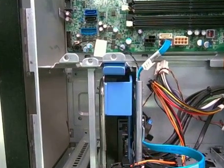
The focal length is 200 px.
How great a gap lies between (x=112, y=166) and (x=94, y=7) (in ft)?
0.726

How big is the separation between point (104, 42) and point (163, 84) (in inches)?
4.07

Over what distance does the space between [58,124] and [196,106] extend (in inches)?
7.09

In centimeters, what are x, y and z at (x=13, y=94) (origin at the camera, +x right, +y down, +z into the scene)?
(-7.2, 0.7, 14.8)

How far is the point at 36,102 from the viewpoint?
15.5 centimetres

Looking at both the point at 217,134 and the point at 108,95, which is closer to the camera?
the point at 108,95

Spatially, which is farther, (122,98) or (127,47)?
(127,47)

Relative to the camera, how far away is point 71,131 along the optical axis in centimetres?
32.5

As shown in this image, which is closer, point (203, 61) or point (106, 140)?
point (106, 140)

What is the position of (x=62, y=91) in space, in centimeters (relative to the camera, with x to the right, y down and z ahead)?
(-7.1, 1.1, 29.2)

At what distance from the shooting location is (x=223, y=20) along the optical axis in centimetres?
28.0

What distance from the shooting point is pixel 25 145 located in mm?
150

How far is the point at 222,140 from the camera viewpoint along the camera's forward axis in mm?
312

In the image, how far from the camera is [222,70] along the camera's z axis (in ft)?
0.987

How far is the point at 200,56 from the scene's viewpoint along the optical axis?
300mm

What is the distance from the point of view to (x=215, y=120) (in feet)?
1.016

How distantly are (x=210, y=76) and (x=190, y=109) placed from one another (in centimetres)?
9.4

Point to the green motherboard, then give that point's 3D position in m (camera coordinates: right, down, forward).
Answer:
(179, 1), at (0.093, -0.113, 0.283)
